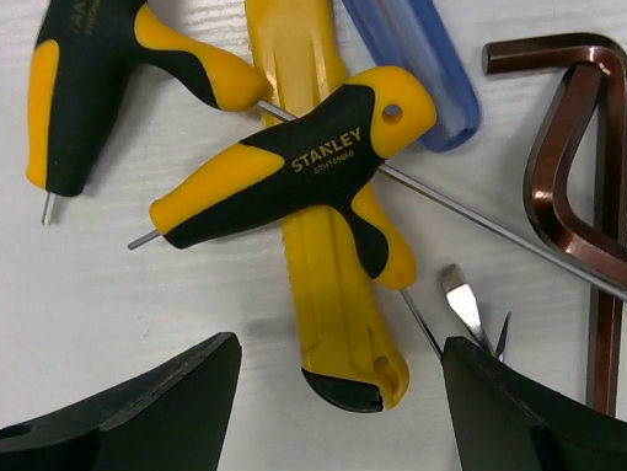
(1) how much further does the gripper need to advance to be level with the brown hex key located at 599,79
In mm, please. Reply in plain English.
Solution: For the fingertips to be even with the brown hex key located at 599,79, the arm must advance 45 mm.
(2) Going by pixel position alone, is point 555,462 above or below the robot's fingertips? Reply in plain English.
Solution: Point 555,462 appears below the robot's fingertips in the 2D image.
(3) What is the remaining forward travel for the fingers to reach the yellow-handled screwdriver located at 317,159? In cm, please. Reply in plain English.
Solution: Moving straight along its axis, the tool tip reaches the level of the yellow-handled screwdriver located at 317,159 after 2 cm.
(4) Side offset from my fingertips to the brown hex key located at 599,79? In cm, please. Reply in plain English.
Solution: The left/right displacement of the brown hex key located at 599,79 relative to the tool tip is 7 cm to the right.
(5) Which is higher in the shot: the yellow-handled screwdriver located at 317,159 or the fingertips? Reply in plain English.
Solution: In the shot, the yellow-handled screwdriver located at 317,159 appears higher than the fingertips.
